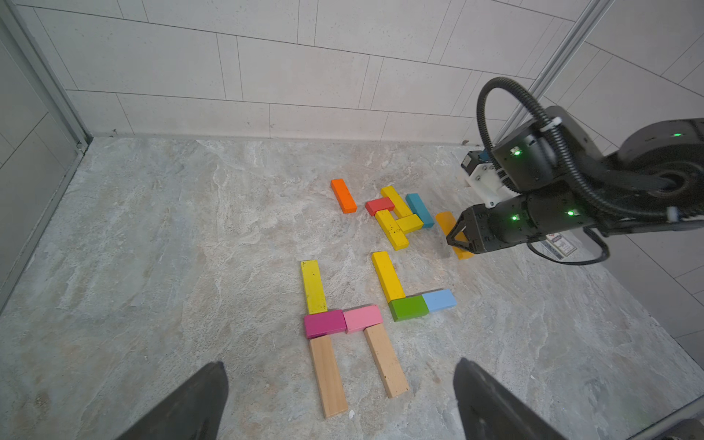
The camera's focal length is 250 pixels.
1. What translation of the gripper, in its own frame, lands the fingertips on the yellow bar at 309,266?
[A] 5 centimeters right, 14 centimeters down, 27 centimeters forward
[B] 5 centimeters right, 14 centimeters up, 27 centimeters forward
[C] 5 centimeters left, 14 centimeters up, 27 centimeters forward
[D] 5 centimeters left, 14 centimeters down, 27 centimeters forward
D
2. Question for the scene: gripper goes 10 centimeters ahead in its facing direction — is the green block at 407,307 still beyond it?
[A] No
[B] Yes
B
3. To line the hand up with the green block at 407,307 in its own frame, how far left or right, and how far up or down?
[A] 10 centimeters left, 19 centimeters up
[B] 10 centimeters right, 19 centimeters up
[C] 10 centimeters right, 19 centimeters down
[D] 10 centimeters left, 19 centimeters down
C
